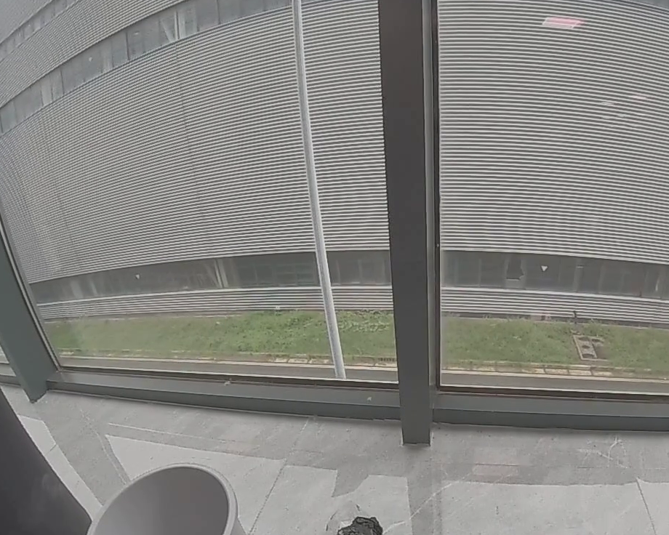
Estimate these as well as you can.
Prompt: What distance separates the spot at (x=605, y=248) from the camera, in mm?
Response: 654 mm.

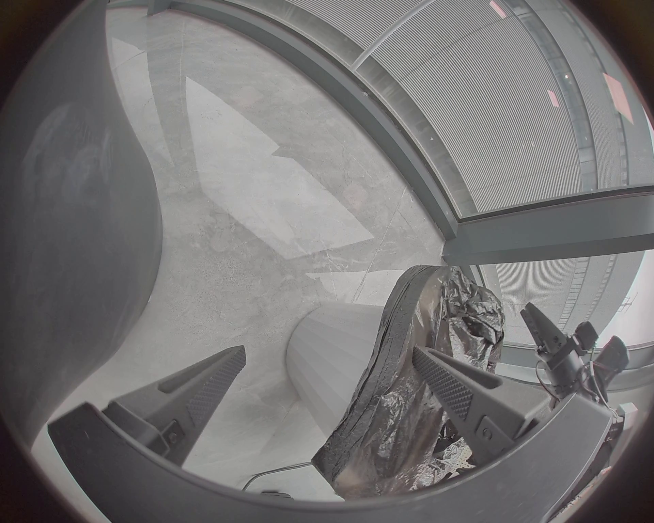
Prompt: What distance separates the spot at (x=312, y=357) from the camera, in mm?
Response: 210 mm.

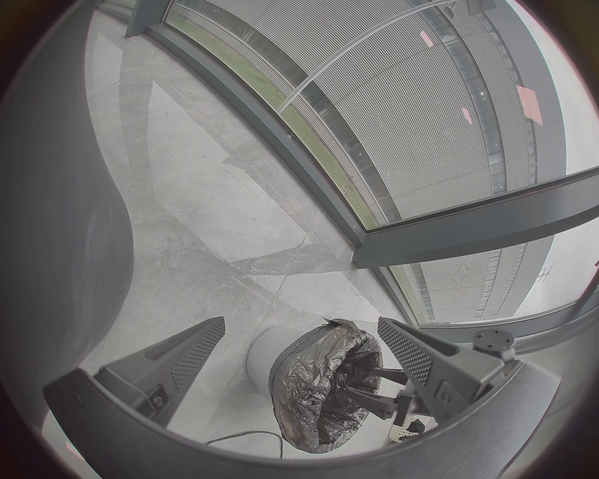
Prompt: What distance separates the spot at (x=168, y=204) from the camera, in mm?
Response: 272 mm.

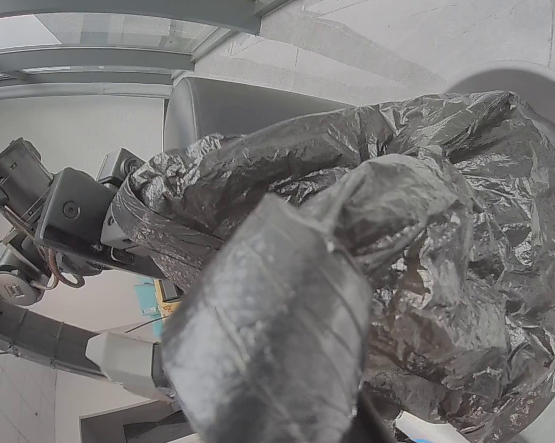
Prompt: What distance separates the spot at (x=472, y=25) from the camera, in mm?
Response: 364 mm.

